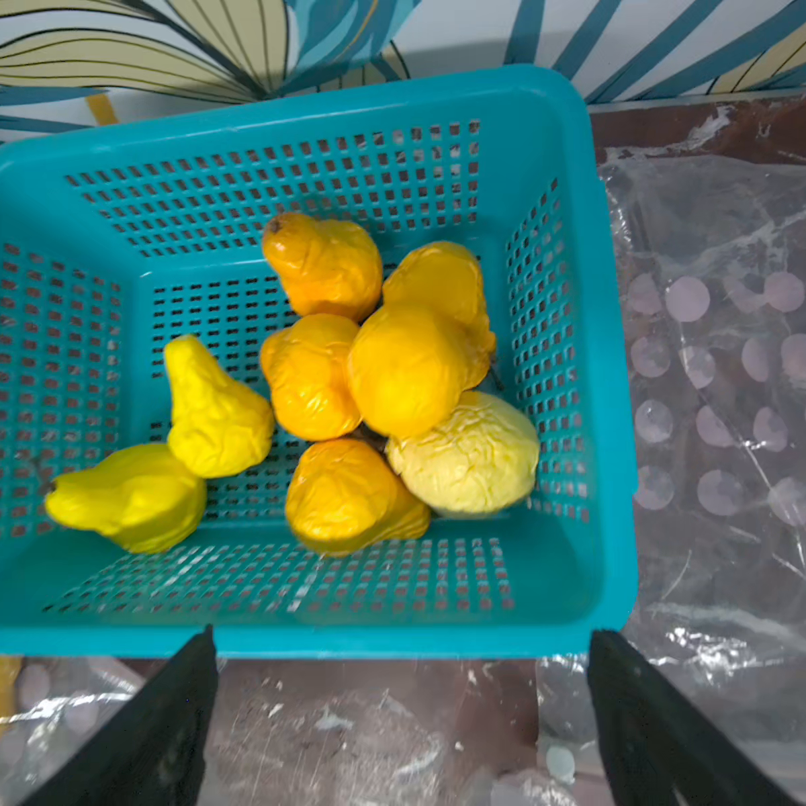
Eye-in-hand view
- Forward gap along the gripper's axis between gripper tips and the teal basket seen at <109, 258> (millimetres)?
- 275 mm.
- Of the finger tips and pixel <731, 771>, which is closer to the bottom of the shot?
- Pixel <731, 771>.
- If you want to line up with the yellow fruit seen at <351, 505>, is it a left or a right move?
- Left.
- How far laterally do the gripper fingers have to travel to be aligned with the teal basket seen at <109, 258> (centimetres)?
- Left 22 cm.
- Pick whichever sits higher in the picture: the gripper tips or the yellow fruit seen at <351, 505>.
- The yellow fruit seen at <351, 505>.
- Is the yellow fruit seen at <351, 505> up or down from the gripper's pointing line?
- Down.
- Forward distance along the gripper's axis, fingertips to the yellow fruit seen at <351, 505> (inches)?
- 5 in.
